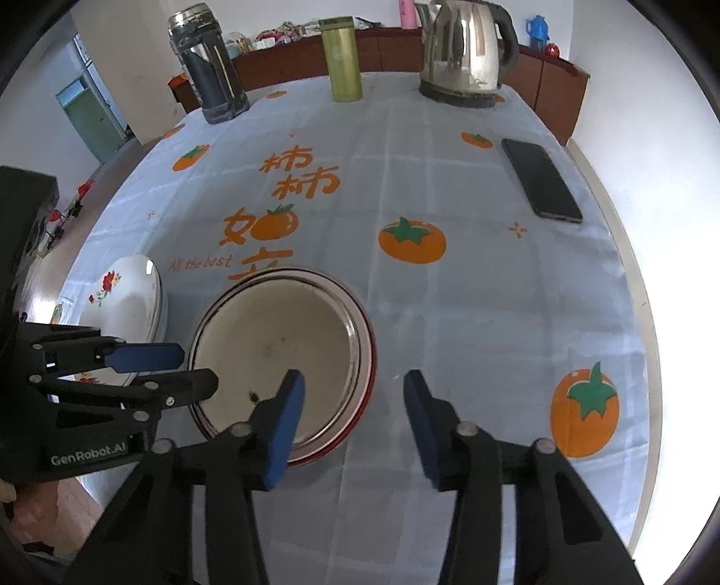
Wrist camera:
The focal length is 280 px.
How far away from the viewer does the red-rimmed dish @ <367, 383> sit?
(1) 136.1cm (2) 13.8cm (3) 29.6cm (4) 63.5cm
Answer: (2)
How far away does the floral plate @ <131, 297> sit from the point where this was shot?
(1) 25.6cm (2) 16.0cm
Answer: (1)
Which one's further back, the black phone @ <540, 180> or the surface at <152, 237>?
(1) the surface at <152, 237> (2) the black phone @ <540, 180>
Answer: (1)
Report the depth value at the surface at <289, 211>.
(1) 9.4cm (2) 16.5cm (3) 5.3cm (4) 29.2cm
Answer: (4)
